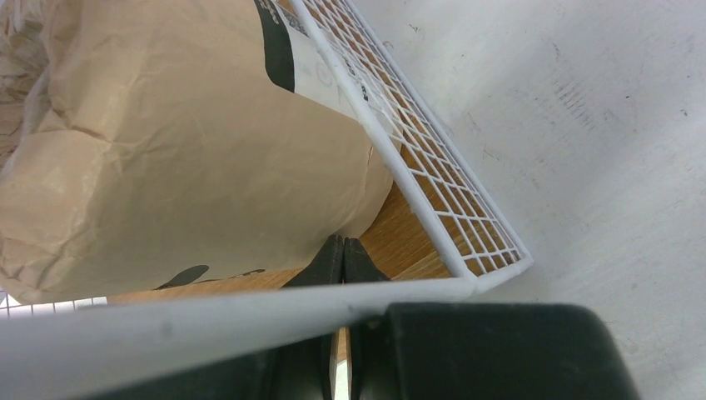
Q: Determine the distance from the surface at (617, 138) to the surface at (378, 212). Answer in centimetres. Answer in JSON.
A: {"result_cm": 9.2}
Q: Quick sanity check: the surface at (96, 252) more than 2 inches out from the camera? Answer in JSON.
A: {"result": true}
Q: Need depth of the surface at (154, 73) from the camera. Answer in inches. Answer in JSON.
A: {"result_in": 2.8}
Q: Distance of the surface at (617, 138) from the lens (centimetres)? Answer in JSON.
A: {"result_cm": 12.7}
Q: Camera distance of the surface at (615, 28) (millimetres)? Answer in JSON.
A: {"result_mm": 130}
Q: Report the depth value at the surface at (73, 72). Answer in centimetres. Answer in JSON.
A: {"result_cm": 6.9}
